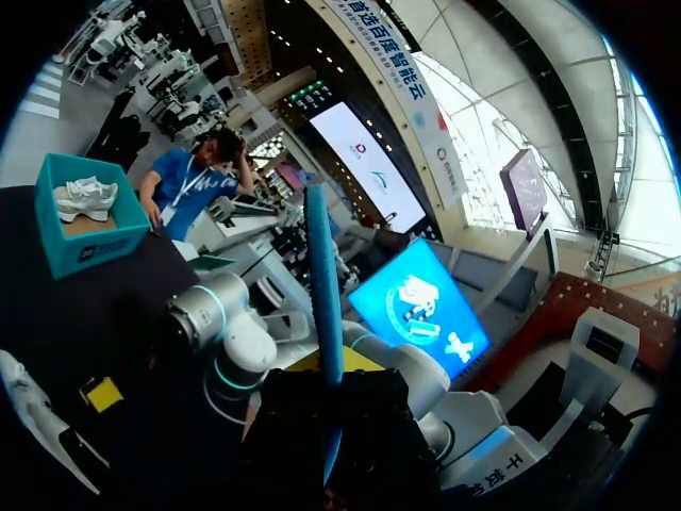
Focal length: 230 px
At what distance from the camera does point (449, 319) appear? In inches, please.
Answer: 55.5
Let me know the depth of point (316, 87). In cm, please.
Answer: 590.5
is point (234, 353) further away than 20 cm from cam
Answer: Yes
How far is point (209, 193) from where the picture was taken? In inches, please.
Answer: 46.7
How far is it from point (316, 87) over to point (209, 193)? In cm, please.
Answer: 715.8
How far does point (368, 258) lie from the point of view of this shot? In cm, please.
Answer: 650.5
